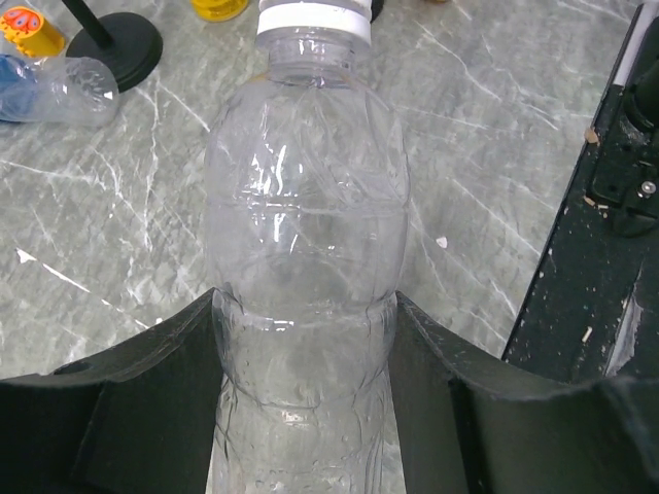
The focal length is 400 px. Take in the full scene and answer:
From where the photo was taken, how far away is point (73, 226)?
383 mm

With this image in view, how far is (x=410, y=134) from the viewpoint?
365mm

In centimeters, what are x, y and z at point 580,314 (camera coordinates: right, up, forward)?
(18.3, -4.7, 29.0)

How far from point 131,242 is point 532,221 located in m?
0.35

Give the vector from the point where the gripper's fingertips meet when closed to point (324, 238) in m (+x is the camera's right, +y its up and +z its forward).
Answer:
(0.005, 0.020, -0.054)

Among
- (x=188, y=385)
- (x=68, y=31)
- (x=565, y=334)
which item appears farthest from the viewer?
(x=68, y=31)

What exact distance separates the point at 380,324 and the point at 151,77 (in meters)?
0.44

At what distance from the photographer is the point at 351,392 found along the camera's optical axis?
0.11 metres

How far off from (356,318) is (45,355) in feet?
1.16

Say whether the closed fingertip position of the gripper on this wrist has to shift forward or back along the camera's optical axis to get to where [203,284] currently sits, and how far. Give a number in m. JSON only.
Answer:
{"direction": "forward", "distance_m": 0.193}

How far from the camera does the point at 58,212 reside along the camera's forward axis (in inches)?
15.42

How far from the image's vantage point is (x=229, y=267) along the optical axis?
0.329 ft

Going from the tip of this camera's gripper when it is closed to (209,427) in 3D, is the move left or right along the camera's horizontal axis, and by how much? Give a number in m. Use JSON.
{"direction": "left", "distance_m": 0.028}

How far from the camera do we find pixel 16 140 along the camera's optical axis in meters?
0.43

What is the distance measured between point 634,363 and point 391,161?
0.28 metres

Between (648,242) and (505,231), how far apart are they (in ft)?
0.33

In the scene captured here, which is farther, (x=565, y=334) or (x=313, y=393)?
(x=565, y=334)

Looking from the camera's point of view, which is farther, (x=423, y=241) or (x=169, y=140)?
(x=169, y=140)

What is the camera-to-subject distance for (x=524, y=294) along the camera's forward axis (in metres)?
0.30

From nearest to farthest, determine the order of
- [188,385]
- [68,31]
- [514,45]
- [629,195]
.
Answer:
[188,385], [629,195], [514,45], [68,31]

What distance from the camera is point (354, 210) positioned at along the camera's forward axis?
96 mm

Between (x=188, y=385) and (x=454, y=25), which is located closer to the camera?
(x=188, y=385)

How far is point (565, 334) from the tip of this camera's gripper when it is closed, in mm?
228

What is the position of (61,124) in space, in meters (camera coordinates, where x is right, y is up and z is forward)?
(-0.291, 0.137, 0.435)

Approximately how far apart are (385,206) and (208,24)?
45.5 centimetres

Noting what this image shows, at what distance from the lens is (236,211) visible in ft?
0.33

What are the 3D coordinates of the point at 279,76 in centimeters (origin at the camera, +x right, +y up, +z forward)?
(-1.2, 4.3, 10.0)
